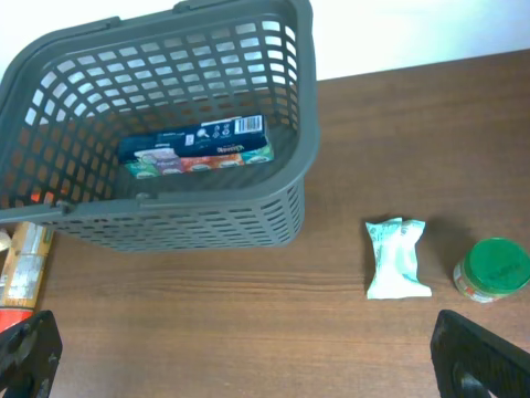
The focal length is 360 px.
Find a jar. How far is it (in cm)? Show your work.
Location: (493, 272)
Edge pixels: (468, 296), (519, 246)
Span in pixels = sqrt((519 - 468)^2 + (296 - 246)^2) = 71 px
Real span ≈ 9.1 cm
Depth = focal length * real span / span in pixels = 360 * 9.1 / 71 = 46.1 cm
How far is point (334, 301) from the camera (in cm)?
53.5
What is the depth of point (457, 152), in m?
0.588
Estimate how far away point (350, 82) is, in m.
0.704
